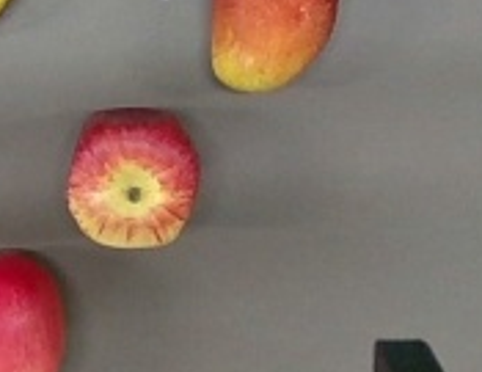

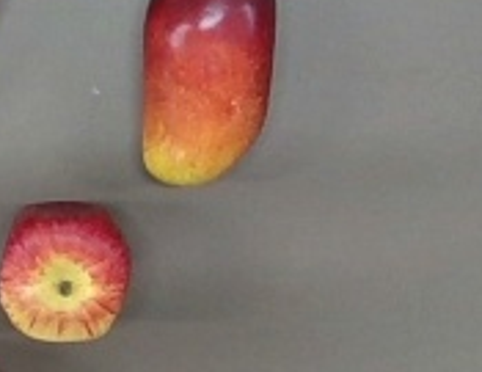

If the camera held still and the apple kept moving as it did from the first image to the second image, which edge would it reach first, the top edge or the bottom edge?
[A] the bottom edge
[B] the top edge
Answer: [A]
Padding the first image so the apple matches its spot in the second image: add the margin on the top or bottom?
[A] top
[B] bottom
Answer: [A]
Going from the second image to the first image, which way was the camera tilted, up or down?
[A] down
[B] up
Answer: [A]
